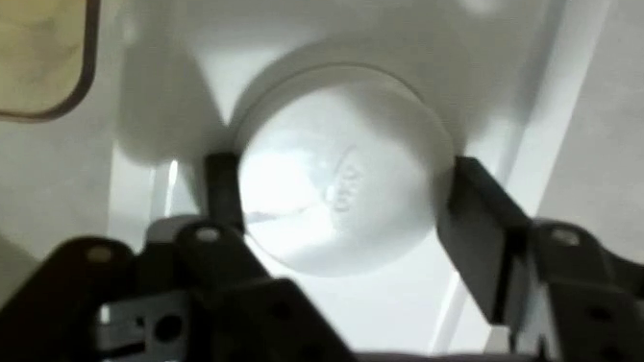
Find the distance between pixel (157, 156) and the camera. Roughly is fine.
16 cm.
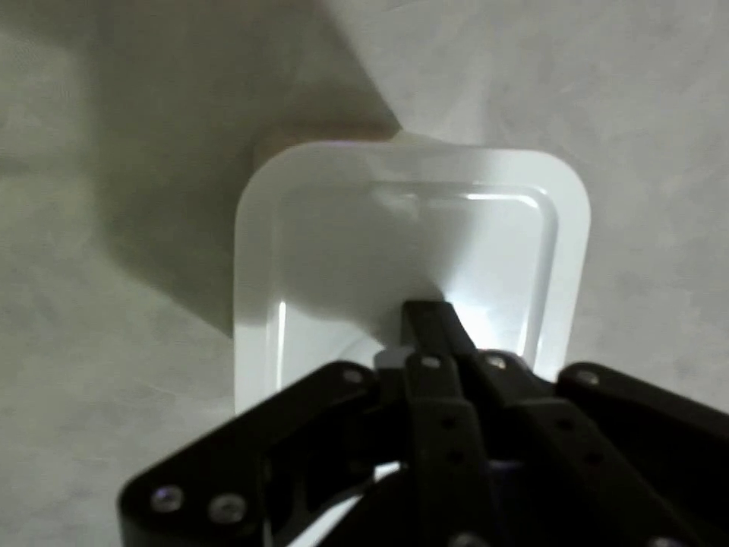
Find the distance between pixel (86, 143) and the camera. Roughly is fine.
28 cm.
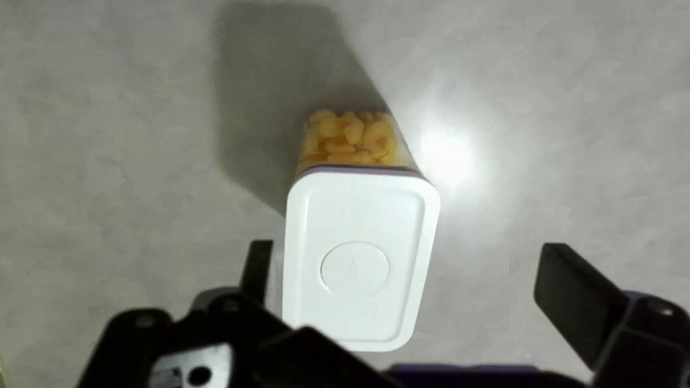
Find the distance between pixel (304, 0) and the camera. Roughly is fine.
42 cm.
